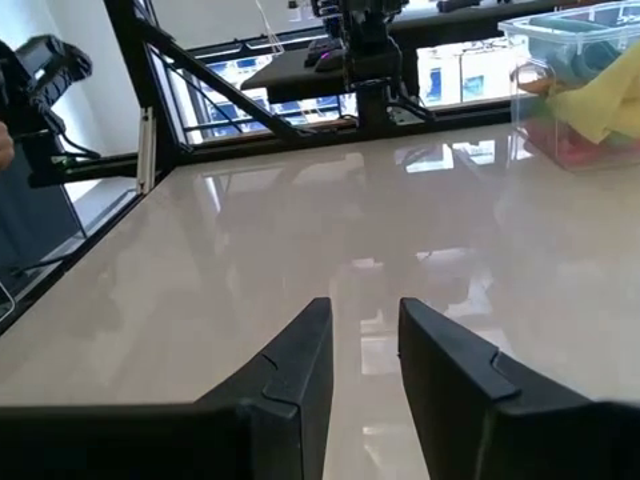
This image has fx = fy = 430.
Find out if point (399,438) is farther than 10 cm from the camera yep
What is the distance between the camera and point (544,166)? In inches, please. Looks like 20.6 in.
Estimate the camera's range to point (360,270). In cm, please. 38.9 cm or so.
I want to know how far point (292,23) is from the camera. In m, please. Around 3.071 m.
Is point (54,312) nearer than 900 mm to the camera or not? yep
